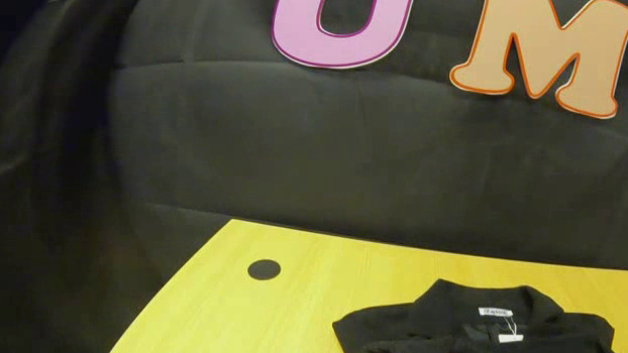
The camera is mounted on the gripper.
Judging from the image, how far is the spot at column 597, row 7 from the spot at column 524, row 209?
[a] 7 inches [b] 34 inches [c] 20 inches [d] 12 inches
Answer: c
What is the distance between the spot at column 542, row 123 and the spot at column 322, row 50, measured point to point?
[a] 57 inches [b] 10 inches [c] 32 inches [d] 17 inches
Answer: d
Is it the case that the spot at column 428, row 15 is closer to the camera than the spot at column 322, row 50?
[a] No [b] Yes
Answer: b
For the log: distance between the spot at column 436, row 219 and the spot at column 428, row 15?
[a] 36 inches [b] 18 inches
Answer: b
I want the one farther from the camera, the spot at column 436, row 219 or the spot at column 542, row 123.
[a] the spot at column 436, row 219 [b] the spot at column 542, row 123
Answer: a
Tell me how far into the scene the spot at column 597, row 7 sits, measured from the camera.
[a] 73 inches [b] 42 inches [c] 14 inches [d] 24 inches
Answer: c
